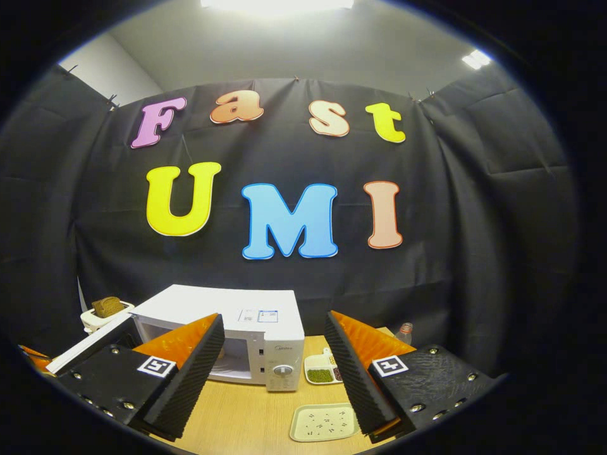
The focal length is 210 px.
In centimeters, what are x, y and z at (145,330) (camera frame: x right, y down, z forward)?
(-36.4, 28.3, 30.6)

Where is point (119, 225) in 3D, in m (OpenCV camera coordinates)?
(-0.719, -0.016, 0.544)

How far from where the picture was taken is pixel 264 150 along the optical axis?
668 mm

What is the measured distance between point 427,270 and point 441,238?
168mm

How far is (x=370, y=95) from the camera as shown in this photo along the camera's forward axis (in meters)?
0.761

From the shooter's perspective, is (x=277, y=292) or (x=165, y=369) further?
(x=277, y=292)

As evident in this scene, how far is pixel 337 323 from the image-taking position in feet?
0.412

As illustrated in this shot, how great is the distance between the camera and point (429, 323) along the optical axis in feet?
2.297

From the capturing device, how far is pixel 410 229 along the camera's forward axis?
2.426ft

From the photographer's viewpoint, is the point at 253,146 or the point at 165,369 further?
the point at 253,146

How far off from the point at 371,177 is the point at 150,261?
92.0 cm

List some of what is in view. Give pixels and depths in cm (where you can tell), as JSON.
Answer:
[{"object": "microwave", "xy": [248, 315], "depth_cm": 39.2}, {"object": "door", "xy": [86, 344]}]

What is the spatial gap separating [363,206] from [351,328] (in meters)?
0.655

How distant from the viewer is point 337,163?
715 mm

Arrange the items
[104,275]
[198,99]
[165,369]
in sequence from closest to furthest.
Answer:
[165,369] → [104,275] → [198,99]

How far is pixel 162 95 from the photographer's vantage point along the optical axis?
0.584 m

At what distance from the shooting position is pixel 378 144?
2.438 ft

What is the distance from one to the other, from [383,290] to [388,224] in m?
0.288
